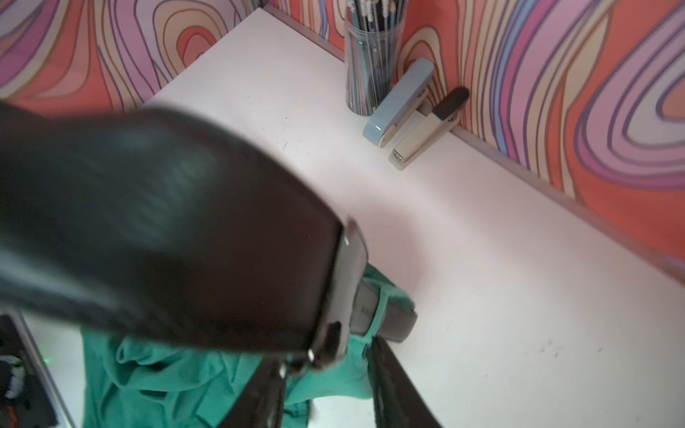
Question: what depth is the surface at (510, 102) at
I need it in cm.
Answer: around 37.2 centimeters

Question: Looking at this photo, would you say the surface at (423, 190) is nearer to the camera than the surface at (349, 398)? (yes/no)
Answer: no

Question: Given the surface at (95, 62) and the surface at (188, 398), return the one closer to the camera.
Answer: the surface at (188, 398)

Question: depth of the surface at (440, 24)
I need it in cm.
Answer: around 36.4 centimeters

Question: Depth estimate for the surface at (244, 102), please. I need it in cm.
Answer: around 49.4 centimeters

